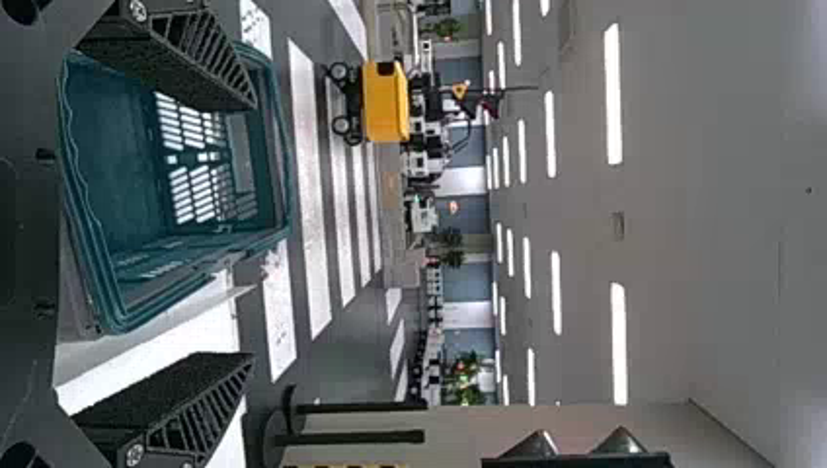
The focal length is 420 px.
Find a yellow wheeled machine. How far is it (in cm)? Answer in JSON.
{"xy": [371, 82], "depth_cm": 403.4}
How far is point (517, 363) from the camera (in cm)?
992.9
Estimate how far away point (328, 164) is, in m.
3.90
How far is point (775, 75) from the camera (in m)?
2.04
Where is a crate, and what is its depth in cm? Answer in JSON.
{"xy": [176, 170], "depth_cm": 49.4}
